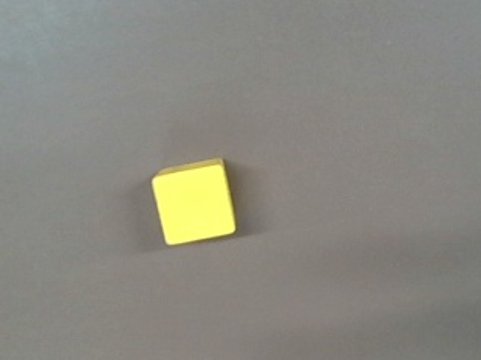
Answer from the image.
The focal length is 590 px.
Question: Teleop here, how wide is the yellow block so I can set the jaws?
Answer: 2.0 inches

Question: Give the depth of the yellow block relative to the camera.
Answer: 15.8 inches

